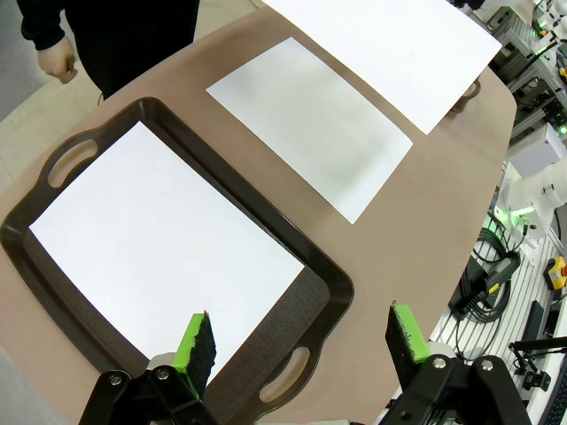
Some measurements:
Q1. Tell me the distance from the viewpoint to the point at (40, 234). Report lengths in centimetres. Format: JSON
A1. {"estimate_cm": 30.7}

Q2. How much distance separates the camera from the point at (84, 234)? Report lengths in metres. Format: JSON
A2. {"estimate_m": 0.327}

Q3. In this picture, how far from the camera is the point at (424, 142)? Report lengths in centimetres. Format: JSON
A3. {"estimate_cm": 55.6}

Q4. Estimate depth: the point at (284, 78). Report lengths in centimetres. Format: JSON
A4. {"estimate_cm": 49.4}

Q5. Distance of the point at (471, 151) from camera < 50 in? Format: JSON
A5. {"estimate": true}

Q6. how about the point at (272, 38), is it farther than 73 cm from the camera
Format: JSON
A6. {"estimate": false}

